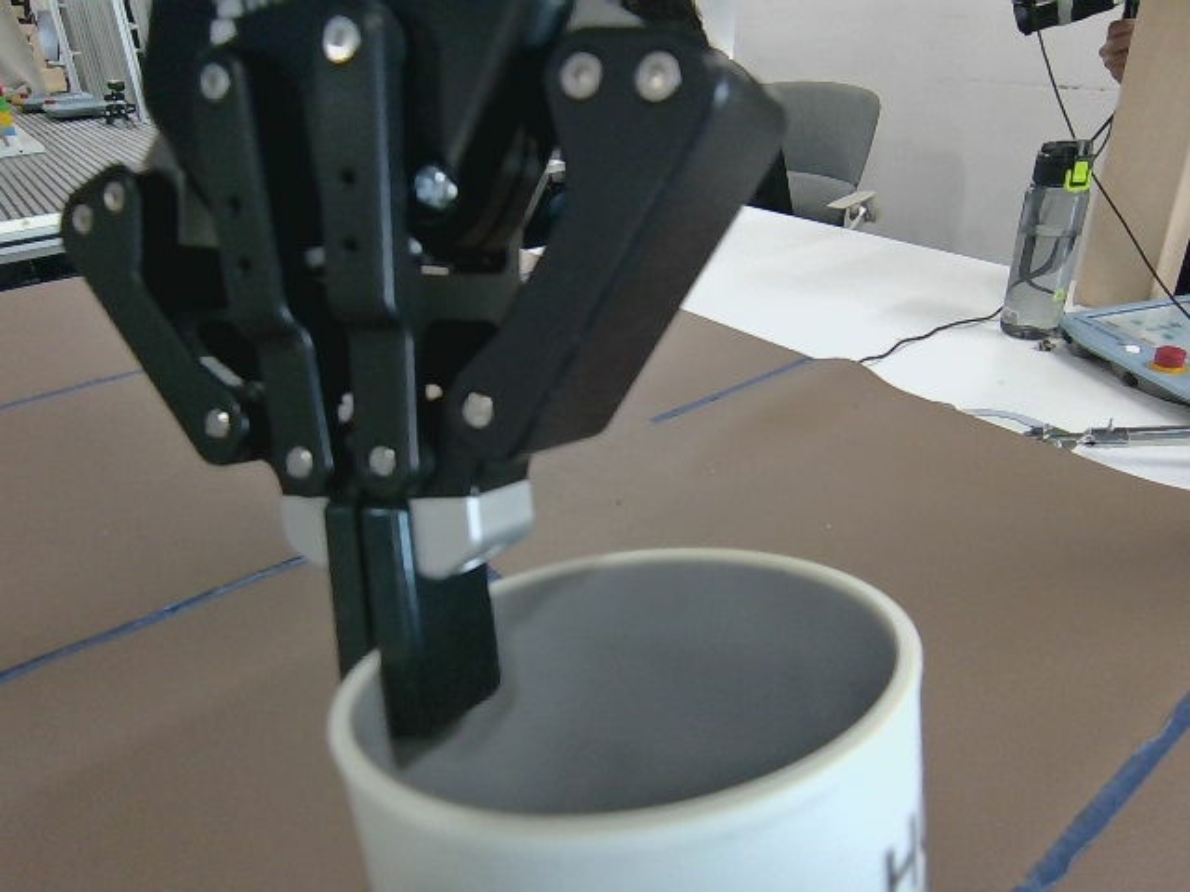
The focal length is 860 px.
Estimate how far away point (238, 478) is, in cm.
64.1
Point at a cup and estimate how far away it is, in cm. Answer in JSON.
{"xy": [700, 725], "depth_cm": 17.2}
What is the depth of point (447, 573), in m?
0.143
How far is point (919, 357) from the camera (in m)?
1.038
